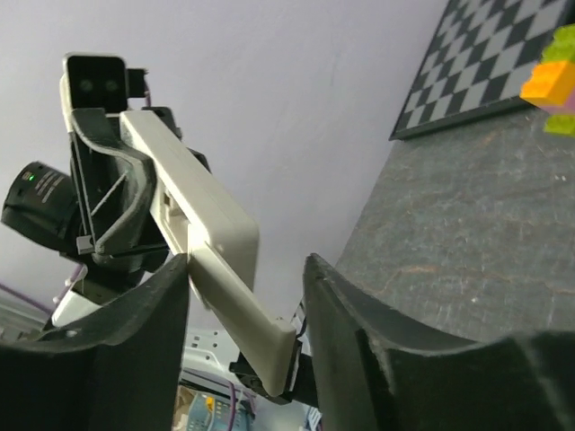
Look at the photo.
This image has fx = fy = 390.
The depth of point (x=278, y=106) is 76.6 centimeters.
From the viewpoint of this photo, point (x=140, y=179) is 17.3 centimeters away.
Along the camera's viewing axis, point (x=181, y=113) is 74.2 centimeters out.
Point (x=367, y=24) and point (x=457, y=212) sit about 46.5 centimeters from each other.
